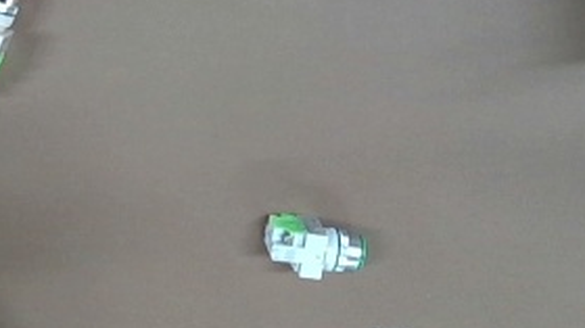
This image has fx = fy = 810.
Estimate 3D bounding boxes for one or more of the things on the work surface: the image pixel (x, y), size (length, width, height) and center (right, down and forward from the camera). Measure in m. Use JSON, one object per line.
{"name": "white electrical connector", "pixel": [306, 243], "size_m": [0.066, 0.031, 0.034], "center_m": [0.013, 0.051, 0.554]}

